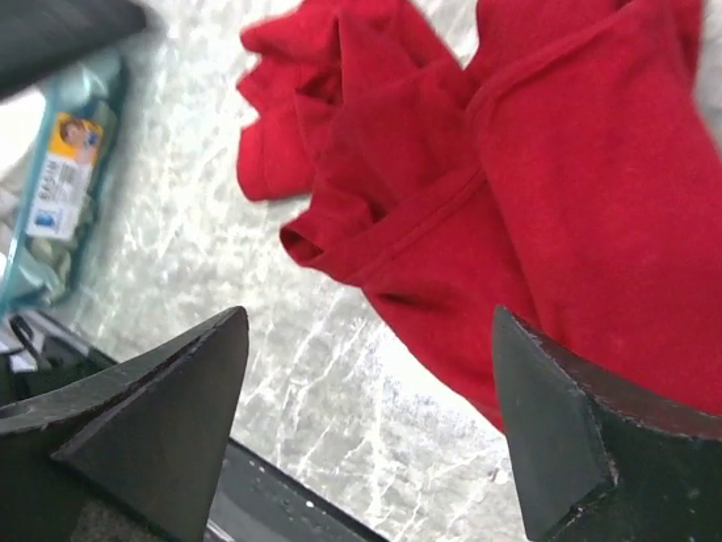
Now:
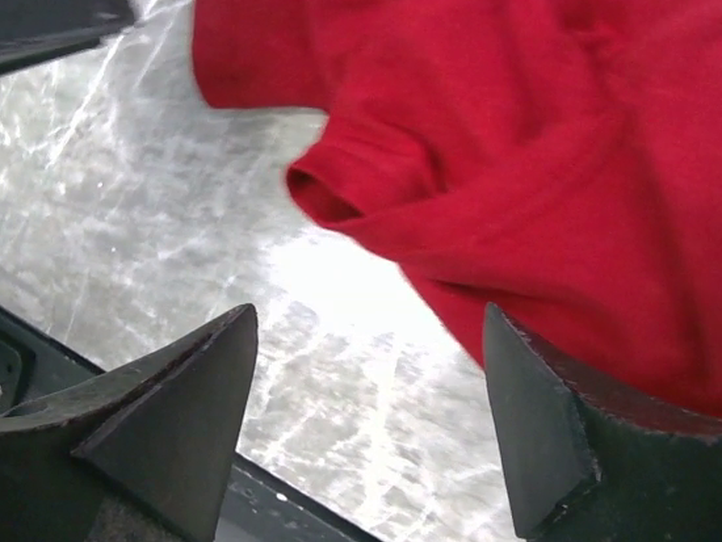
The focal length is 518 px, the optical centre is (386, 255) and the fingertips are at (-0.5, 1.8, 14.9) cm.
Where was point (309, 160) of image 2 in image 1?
[297, 223]
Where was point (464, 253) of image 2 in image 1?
[383, 268]
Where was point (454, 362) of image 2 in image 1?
[423, 372]
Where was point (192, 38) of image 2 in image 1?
[237, 157]
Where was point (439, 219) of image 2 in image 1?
[365, 246]
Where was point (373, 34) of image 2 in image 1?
[330, 133]
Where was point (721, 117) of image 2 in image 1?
[517, 150]
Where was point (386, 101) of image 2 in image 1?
[341, 175]
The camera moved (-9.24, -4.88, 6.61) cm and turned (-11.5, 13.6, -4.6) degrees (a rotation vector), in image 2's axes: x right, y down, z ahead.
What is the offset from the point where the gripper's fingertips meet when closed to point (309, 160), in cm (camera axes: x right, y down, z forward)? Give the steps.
Match in image 1: (297, 223)
Lens distortion: small
With the camera's turn undone = (297, 223) rotated by (11.5, -13.6, 4.6) degrees = (164, 96)
Parallax in x = 164 - 309 = -145 px
Pixels from centre = 164 - 386 = -222 px
Depth = (focal length × move right - pixels from centre × move ahead) / parallax = (518 × (-9.24) - (-222) × 6.61) / (-145) = (-4786.32 - (-1467.42)) / (-145) = -3318.9 / (-145) = 22.9 cm
Right of the camera = (x - centre x) × depth / focal length = (309 - 386) × 22.9 / 518 = -3.4 cm
Down from the camera = (y - centre y) × depth / focal length = (160 - 255) × 22.9 / 518 = -4.2 cm
From the fingertips = (right, down, depth) - fingertips = (-3.4, -4.2, 22.9) - (-0.5, 1.8, 14.9) = (-2.9, -6.0, 8.0) cm
Between the fingers? no
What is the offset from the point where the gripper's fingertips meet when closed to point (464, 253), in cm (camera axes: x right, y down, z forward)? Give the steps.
Match in image 1: (383, 268)
Lens distortion: small
With the camera's turn undone = (383, 268) rotated by (11.5, -13.6, 4.6) degrees = (259, 156)
Parallax in x = 259 - 464 = -205 px
Pixels from centre = 259 - 386 = -127 px
Depth = (focal length × move right - pixels from centre × move ahead) / parallax = (518 × (-9.24) - (-127) × 6.61) / (-205) = (-4786.32 - (-839.47)) / (-205) = -3946.85 / (-205) = 19.3 cm
Right of the camera = (x - centre x) × depth / focal length = (464 - 386) × 19.3 / 518 = 2.9 cm
Down from the camera = (y - centre y) × depth / focal length = (253 - 255) × 19.3 / 518 = -0.1 cm
From the fingertips = (right, down, depth) - fingertips = (2.9, -0.1, 19.3) - (-0.5, 1.8, 14.9) = (3.4, -1.9, 4.4) cm
Between the fingers? no
